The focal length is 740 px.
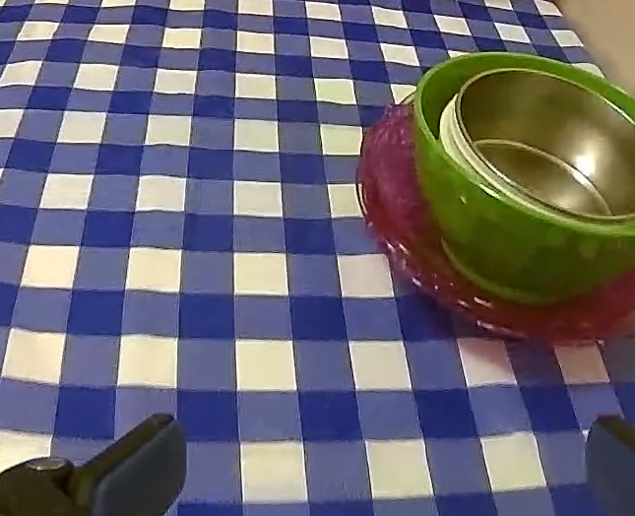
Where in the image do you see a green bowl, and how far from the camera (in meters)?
[505,235], 0.315 meters

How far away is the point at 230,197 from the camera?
16.42 inches

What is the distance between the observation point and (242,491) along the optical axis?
0.298 meters

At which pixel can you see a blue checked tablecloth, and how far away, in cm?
(13,176), 40.0 cm

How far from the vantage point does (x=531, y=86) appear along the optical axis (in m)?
0.380

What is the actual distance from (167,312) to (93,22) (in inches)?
10.93

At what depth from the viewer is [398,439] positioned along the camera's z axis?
0.326 meters

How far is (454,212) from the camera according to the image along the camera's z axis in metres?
0.328

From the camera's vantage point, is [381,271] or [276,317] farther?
[381,271]

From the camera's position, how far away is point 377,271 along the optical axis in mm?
394

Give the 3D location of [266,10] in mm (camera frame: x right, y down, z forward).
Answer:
(-43, -196, 563)

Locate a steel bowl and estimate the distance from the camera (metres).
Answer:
[554, 157], 0.391 metres

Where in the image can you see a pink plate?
(397, 176)

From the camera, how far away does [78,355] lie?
0.331 m

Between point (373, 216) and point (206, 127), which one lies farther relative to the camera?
point (206, 127)

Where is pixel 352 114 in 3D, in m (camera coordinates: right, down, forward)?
(0.023, -0.096, 0.485)

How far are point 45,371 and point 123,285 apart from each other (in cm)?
6.3

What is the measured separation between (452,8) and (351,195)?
0.275 m

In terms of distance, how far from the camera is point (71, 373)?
32.4 centimetres

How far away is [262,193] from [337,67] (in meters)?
0.148
